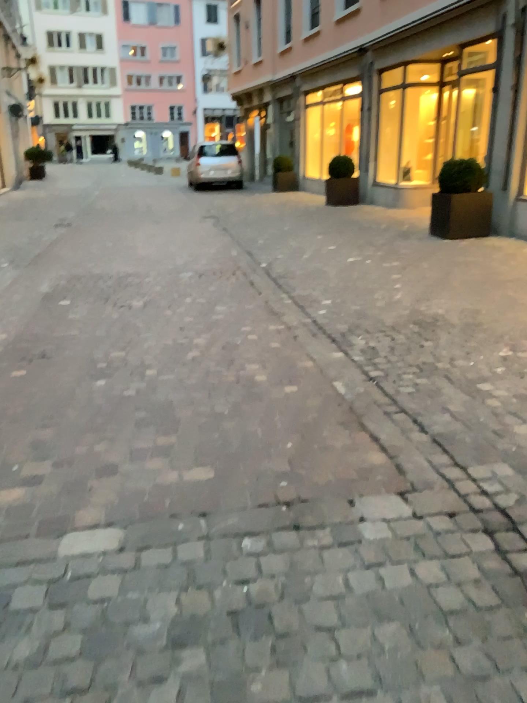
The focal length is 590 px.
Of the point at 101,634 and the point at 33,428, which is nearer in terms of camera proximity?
the point at 101,634

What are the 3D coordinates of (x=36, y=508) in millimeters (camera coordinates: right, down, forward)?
(-846, 613, 2197)

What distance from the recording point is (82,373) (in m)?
3.51

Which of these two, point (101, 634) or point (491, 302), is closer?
point (101, 634)

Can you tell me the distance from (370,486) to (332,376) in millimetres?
1192

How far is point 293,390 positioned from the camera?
324 cm

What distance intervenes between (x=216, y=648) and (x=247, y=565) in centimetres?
33

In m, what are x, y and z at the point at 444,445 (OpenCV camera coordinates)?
(0.82, 0.45, 2.64)

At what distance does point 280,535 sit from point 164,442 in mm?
859

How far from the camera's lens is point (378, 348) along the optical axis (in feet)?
12.8

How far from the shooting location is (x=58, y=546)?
198 centimetres

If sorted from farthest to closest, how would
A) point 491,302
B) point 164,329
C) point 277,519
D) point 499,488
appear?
1. point 491,302
2. point 164,329
3. point 499,488
4. point 277,519

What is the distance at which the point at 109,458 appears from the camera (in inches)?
100

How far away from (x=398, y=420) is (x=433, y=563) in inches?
41.9

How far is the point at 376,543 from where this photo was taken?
6.49 ft

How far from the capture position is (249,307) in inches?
195

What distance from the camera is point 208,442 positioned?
8.77ft

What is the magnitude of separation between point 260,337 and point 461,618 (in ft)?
8.78

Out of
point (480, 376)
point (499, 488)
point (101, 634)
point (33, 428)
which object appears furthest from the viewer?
point (480, 376)

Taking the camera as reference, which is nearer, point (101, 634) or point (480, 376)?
point (101, 634)

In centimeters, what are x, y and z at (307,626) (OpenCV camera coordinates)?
(13, 79, 165)

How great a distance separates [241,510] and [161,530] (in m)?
0.29

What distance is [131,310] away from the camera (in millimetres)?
4898
